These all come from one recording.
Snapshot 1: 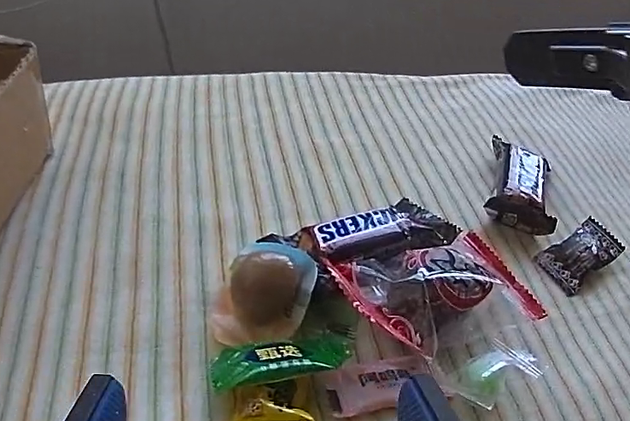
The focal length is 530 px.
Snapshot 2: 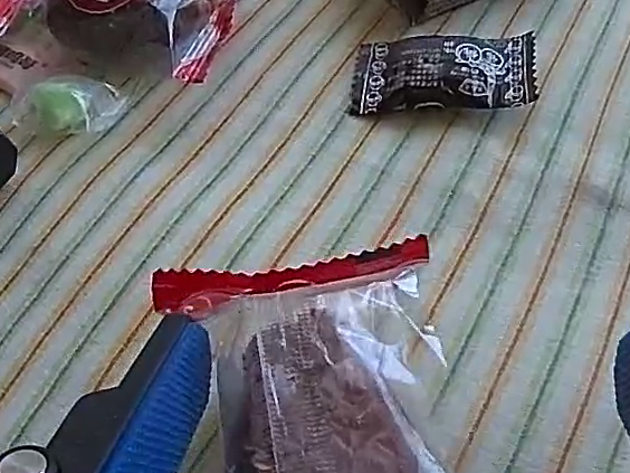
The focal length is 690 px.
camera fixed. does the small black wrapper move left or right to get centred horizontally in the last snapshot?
left
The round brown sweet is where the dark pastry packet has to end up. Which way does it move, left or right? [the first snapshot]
left
